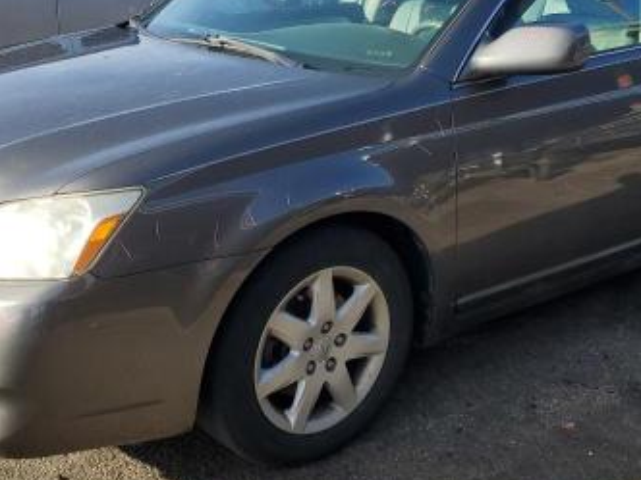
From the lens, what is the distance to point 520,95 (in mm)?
3398

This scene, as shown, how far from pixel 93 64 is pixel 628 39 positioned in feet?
6.70

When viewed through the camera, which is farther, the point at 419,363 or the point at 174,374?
the point at 419,363

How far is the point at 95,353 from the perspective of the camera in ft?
8.41

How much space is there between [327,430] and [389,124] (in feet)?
3.15

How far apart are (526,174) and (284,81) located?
35.6 inches

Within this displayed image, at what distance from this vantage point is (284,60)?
3.42m

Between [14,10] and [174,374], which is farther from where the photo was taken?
[14,10]

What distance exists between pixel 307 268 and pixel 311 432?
0.54 metres

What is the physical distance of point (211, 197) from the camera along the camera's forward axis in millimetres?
2668

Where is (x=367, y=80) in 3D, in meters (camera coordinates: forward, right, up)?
(3.19, 0.15, 0.51)

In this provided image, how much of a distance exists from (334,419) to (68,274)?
103cm

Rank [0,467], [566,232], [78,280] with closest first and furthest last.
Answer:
[78,280] → [0,467] → [566,232]

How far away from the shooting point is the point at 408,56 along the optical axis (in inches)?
130

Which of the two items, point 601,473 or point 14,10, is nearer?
point 601,473

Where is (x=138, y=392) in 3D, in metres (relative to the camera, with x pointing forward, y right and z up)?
(2.67, -0.48, -0.40)

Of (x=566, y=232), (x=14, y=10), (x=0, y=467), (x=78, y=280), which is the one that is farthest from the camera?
(x=14, y=10)

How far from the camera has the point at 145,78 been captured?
3.27m

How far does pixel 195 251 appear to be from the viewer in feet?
8.64

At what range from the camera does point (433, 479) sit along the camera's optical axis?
3.07 meters

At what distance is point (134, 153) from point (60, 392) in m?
0.64

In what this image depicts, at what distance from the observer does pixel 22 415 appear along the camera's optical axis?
2.55m

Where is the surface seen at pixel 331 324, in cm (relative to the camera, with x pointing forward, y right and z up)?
(302, 3, -25)
